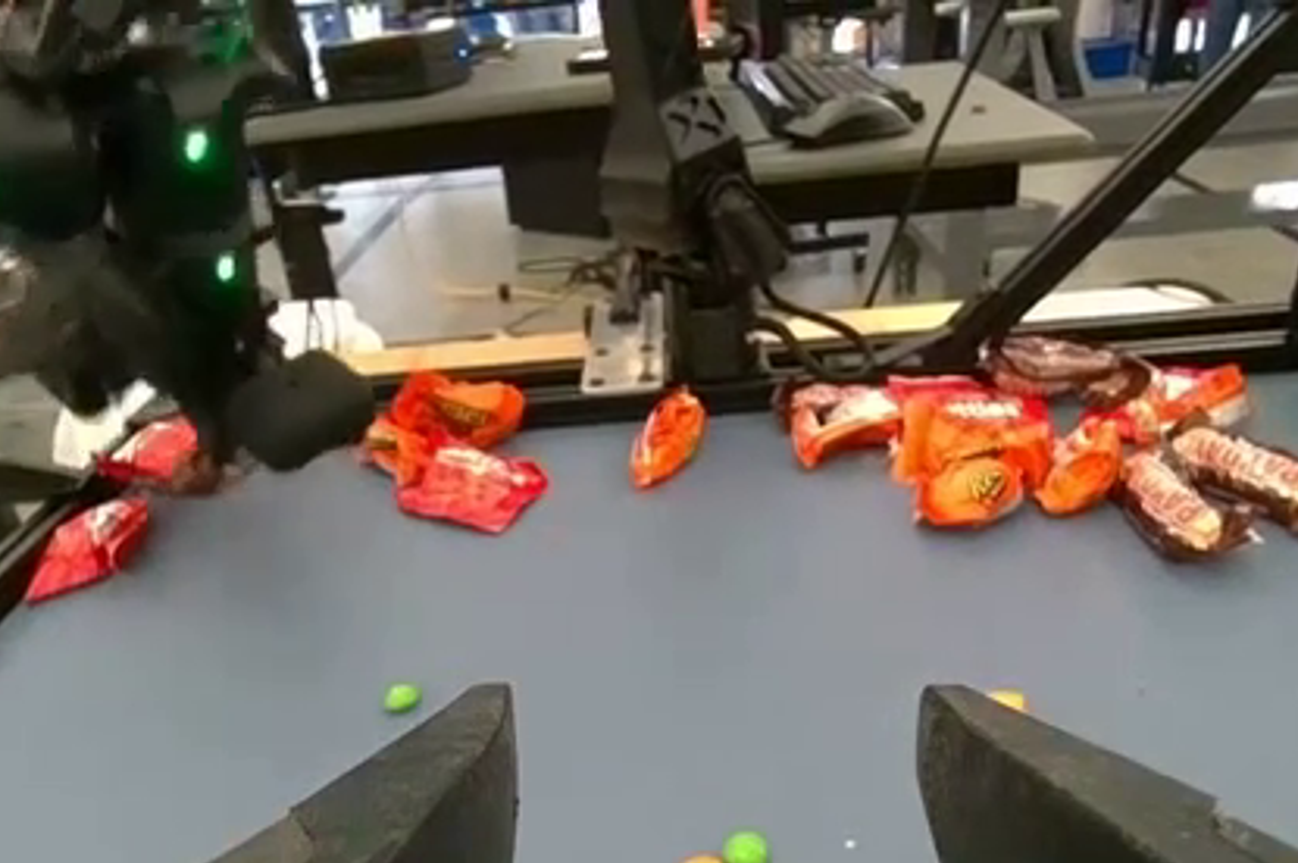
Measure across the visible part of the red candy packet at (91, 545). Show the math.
Real span ≈ 6.3 cm
Endpoints: (31, 576), (148, 518)
Span in pixels = √((148 − 31)² + (576 − 518)²) = 131 px
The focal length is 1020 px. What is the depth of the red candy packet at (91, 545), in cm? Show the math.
Distance = focal length × real span / span in pixels = 1020 × 6.3 / 131 = 49.1 cm
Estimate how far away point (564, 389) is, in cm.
63.3
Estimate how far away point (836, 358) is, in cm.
61.7
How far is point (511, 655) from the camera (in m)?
0.43
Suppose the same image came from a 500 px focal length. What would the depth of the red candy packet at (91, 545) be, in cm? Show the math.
Distance = focal length × real span / span in pixels = 500 × 6.3 / 131 = 24.0 cm
